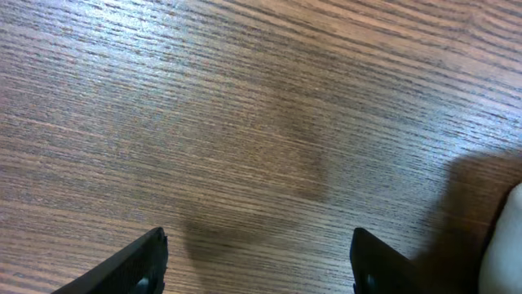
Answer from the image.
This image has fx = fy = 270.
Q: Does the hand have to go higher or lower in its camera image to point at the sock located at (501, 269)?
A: Down.
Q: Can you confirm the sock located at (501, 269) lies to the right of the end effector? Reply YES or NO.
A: YES.
